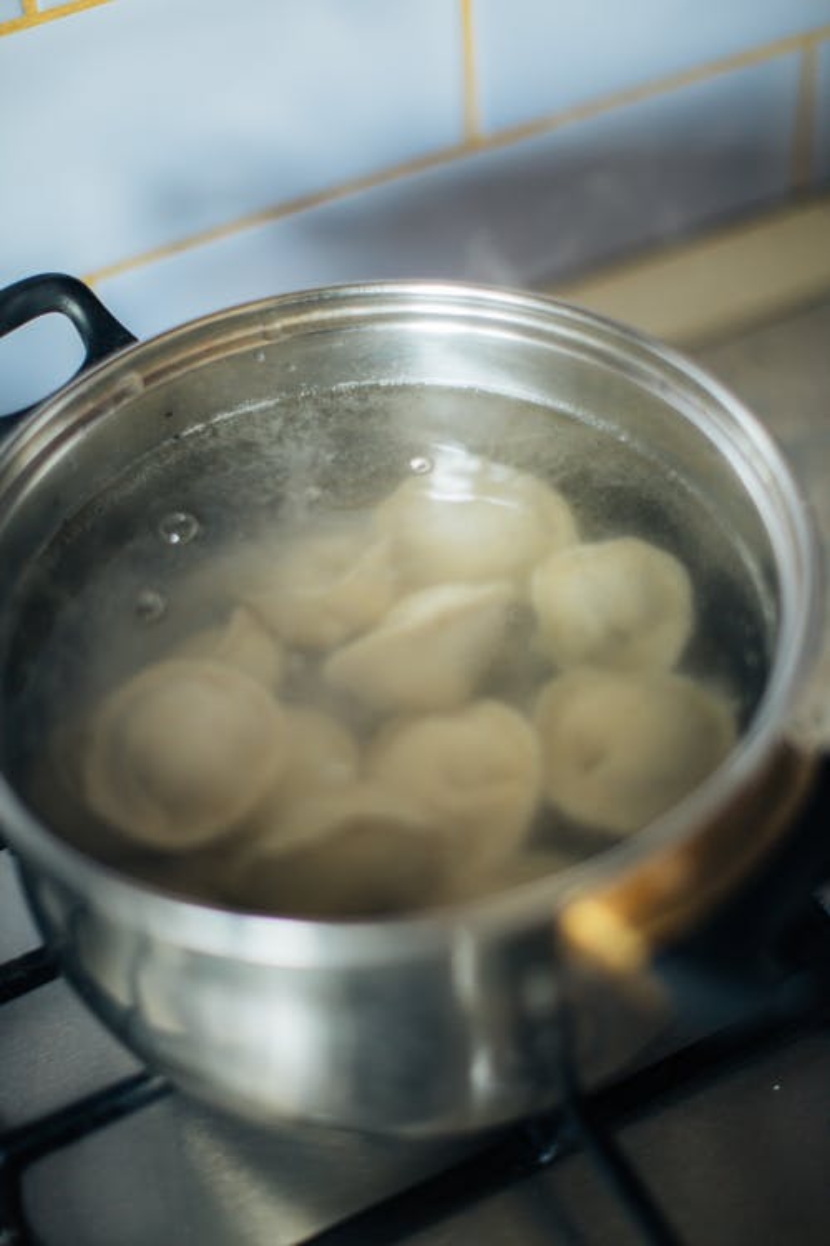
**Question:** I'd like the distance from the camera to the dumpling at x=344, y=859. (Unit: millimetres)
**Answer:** ~471 mm

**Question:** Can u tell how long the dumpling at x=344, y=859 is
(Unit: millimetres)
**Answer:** ~46 mm

